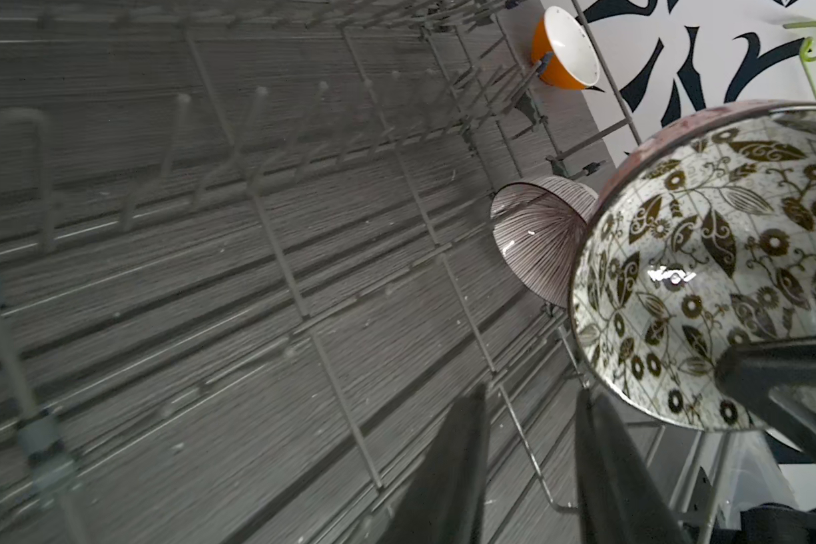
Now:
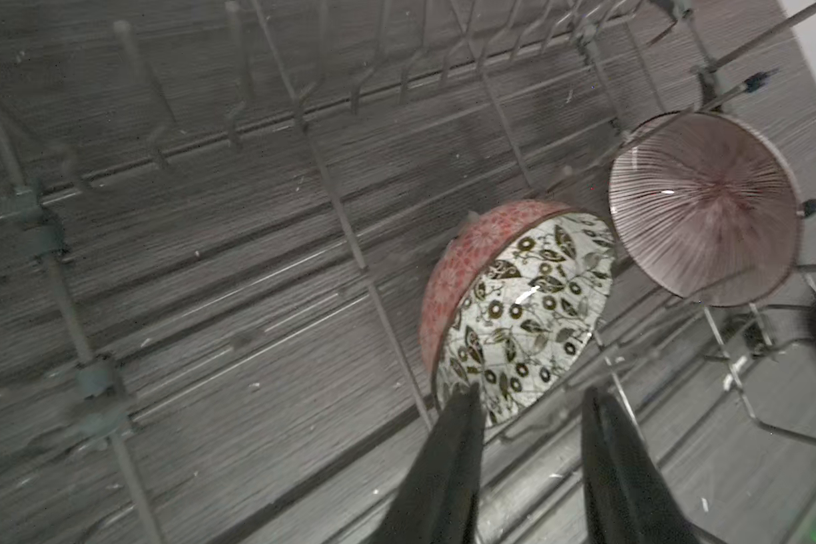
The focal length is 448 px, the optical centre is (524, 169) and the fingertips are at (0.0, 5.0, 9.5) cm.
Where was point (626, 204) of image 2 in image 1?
[514, 242]
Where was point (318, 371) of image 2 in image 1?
[243, 425]
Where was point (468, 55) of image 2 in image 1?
[394, 136]
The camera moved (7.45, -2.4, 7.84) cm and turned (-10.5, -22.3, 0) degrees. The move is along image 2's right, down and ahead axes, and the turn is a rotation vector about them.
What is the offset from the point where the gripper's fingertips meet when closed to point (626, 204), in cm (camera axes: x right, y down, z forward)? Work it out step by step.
Same point in image 1: (514, 242)
Lens distortion: small
With the camera's turn undone = (514, 242) rotated by (10.5, 22.3, 0) degrees = (696, 160)
Parallax in x = 696 - 626 = 70 px
Pixels from centre = 696 - 524 = 172 px
Depth = (focal length * move right - pixels from centre * move ahead) / parallax = (448 * 7.45 - 172 * 7.84) / 70 = (3337.6 - 1348.48) / 70 = 1989.12 / 70 = 28.4 cm
Right of the camera = (x - centre x) * depth / focal length = (626 - 524) * 28.4 / 448 = 6.5 cm
Down from the camera = (y - centre y) * depth / focal length = (204 - 169) * 28.4 / 448 = 2.2 cm
From the fingertips = (right, down, depth) - fingertips = (6.5, 2.2, 28.4) - (0.0, 5.0, 9.5) = (6.5, -2.8, 18.9) cm
Is that point where the fingertips would close? no
